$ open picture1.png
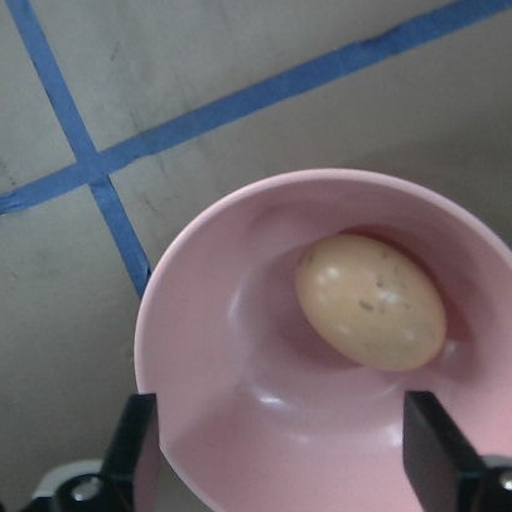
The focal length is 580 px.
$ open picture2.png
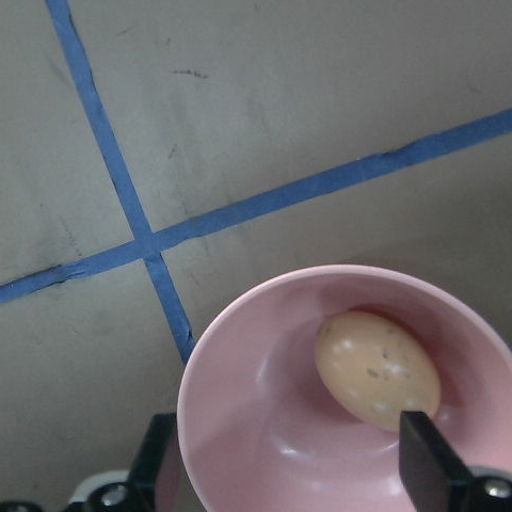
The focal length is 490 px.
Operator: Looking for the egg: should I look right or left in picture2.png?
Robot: right
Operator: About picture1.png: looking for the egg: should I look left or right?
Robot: right
